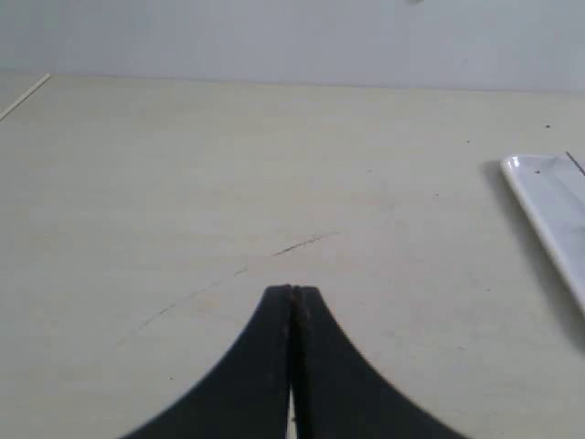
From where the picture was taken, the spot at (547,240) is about 39.2 centimeters away.
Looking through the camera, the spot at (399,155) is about 51.5 centimeters away.
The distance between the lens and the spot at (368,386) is 7.3 centimeters.
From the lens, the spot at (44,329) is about 31.7 centimeters away.
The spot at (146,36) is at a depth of 64.0 centimeters.
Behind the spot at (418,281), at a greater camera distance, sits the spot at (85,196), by 8.3 centimeters.
